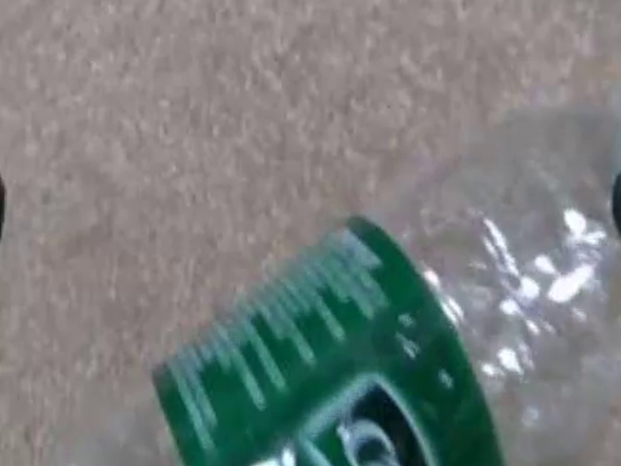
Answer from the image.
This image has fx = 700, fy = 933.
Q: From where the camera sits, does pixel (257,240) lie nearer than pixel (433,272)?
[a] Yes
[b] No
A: b
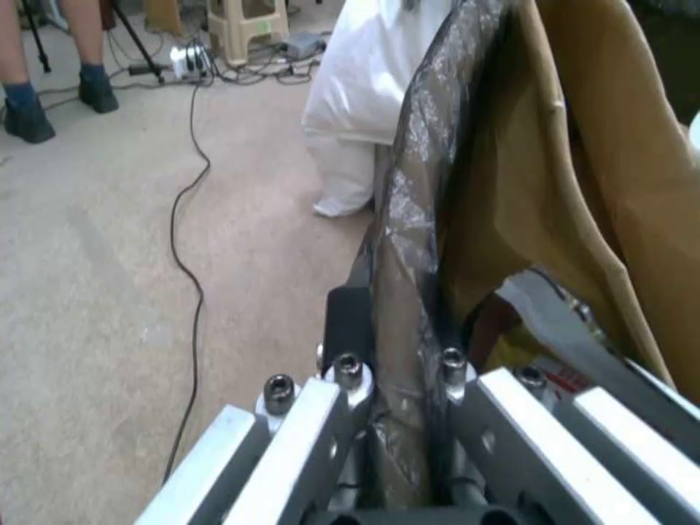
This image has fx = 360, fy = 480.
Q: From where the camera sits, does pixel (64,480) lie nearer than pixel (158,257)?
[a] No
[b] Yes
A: b
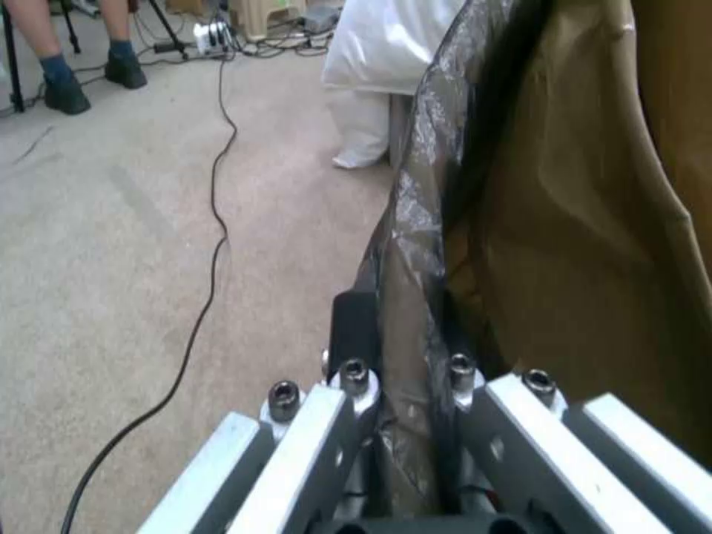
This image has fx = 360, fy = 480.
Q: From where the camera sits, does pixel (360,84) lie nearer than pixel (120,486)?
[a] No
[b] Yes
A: a
